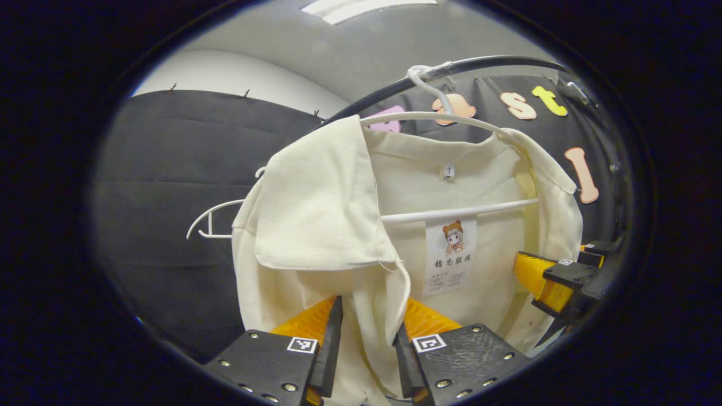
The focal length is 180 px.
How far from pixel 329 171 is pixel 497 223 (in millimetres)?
167

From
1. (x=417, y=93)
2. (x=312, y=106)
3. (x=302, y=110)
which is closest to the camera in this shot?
(x=417, y=93)

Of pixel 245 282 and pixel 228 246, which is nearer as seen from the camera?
pixel 245 282

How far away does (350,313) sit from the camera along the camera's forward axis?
121 mm

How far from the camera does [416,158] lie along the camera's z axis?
0.501 ft

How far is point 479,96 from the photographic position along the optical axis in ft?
2.157

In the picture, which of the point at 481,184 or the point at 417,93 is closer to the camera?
the point at 481,184

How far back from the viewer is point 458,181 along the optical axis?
0.510 ft

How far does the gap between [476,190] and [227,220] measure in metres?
0.899

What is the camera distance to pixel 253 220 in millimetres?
125

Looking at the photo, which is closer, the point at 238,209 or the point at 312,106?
the point at 238,209

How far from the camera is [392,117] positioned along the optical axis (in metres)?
0.147

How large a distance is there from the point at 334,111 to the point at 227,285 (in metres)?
2.372

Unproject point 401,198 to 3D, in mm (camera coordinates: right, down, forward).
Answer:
(35, -7, 153)

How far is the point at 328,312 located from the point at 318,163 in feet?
0.388

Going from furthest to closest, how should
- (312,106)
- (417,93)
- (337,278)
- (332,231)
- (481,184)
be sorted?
(312,106), (417,93), (481,184), (337,278), (332,231)

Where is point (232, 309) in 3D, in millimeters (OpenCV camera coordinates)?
(-605, 558, 548)

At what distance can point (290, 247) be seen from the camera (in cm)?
9.5

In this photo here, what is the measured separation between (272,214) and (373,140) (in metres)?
0.108

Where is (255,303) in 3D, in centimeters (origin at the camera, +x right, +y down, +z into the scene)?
(-7.9, 8.3, 9.9)

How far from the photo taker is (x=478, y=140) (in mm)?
676

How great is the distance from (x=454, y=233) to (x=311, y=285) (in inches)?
5.15

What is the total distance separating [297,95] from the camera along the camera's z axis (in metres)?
1.616
